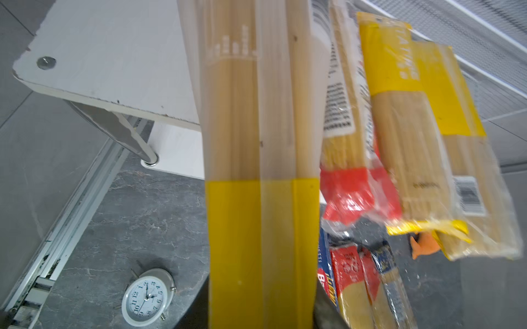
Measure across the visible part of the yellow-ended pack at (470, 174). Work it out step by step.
Physical size ≈ 22.6 cm
Opposite edges: (457, 64), (481, 255)
Apparent size = √((481 - 457)² + (255 - 64)²) = 193 px
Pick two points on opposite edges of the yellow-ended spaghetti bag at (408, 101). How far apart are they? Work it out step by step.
Physical size ≈ 24.8 cm
Opposite edges: (397, 20), (426, 229)
Apparent size = √((426 - 397)² + (229 - 20)²) = 211 px
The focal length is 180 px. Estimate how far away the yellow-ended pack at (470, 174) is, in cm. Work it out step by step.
Depth = focal length × physical size / apparent size = 180 × 22.6 / 193 = 21.1 cm
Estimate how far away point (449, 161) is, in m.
0.202
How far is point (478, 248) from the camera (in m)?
0.183
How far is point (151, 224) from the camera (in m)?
0.437
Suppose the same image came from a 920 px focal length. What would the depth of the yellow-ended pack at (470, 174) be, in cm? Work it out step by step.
Depth = focal length × physical size / apparent size = 920 × 22.6 / 193 = 107.7 cm
